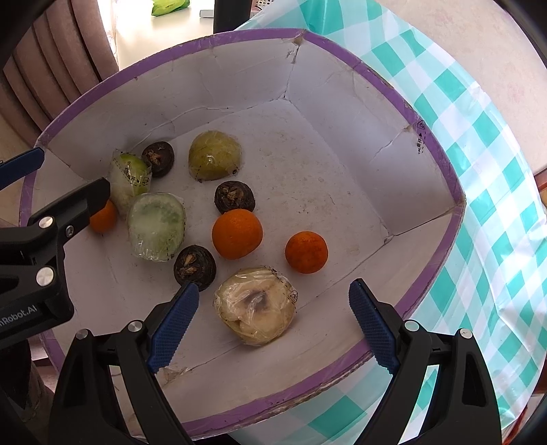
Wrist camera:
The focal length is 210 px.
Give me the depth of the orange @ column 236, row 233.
approximately 6.5 in
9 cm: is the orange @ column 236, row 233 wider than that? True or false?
false
